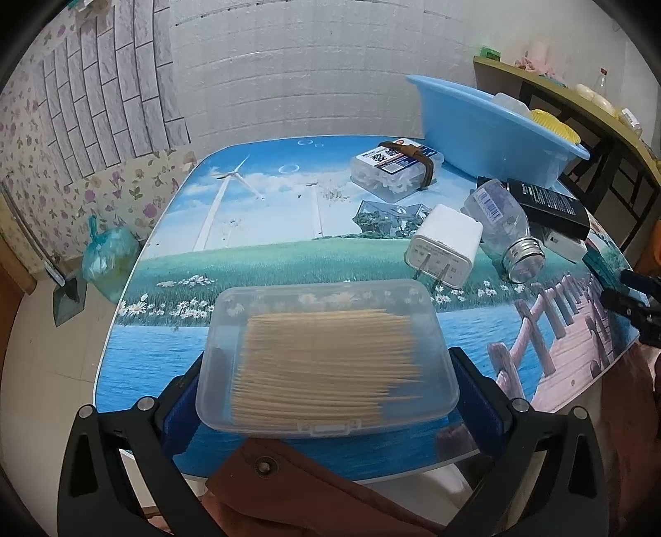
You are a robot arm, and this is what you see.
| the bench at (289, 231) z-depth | 17.5 centimeters |
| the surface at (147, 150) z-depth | 58.8 centimeters |
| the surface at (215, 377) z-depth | 8.7 centimeters |
